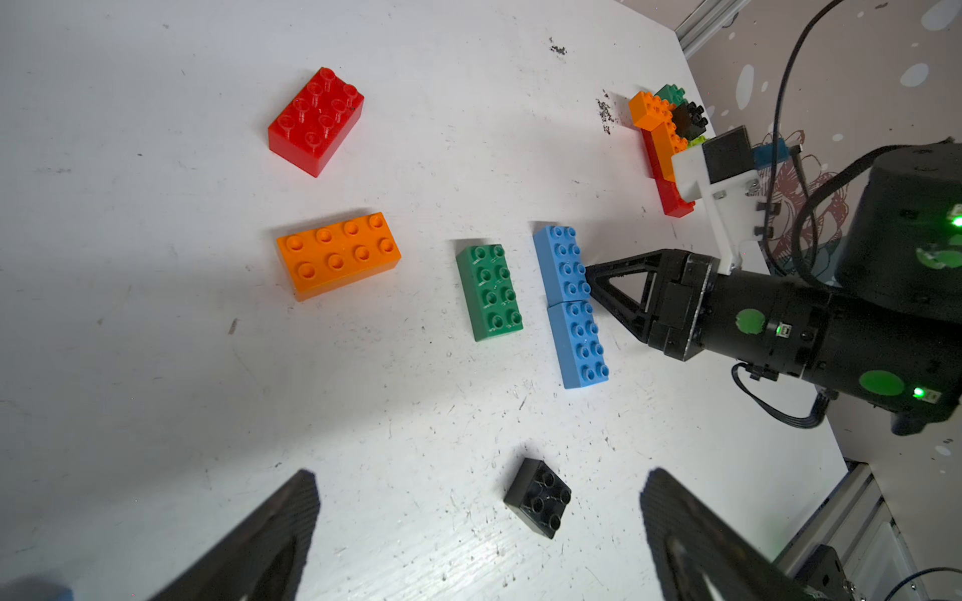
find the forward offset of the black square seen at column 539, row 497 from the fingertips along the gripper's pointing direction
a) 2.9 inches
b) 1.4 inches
a)
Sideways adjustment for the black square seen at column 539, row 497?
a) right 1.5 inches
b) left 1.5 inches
a)
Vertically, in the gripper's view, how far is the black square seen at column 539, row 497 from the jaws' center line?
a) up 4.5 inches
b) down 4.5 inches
b)
